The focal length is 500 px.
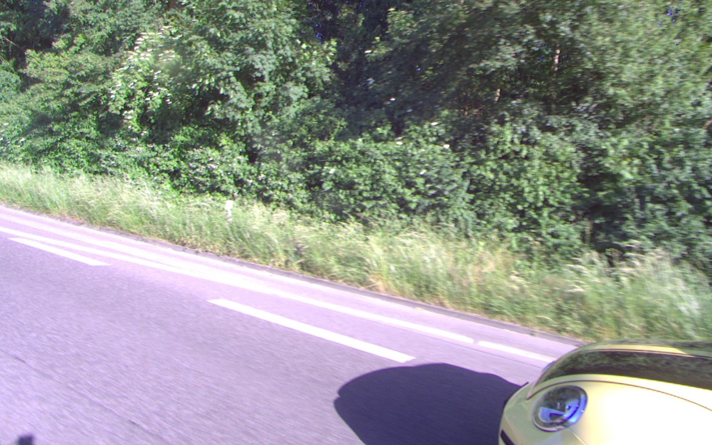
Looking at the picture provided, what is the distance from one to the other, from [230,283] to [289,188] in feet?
19.6

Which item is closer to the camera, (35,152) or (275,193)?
(275,193)

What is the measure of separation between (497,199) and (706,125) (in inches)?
208

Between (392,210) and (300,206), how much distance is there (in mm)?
3108

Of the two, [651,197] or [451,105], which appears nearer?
[651,197]

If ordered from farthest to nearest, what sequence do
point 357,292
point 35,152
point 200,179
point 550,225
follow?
point 35,152 > point 200,179 > point 550,225 > point 357,292

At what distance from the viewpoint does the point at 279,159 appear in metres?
14.8

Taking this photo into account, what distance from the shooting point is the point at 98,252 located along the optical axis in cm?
992

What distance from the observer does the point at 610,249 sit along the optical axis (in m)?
10.5

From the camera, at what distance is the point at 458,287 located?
8.48m

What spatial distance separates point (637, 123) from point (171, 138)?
14172mm

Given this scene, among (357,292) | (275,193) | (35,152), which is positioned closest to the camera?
(357,292)

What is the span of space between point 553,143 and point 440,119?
9.17 ft

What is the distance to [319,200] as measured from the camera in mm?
13653

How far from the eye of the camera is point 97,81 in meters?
19.0

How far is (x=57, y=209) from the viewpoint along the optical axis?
15584 millimetres

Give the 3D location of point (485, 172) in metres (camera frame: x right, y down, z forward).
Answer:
(2.93, -1.10, 11.10)

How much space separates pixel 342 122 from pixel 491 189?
14.5 ft

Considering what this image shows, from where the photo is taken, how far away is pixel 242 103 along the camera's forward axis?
1420 centimetres

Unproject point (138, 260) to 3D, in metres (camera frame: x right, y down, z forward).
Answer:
(-4.06, 0.68, 9.62)

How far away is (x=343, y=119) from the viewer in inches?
523

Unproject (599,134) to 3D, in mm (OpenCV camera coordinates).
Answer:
(5504, -1907, 10905)

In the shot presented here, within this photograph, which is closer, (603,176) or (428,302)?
(428,302)
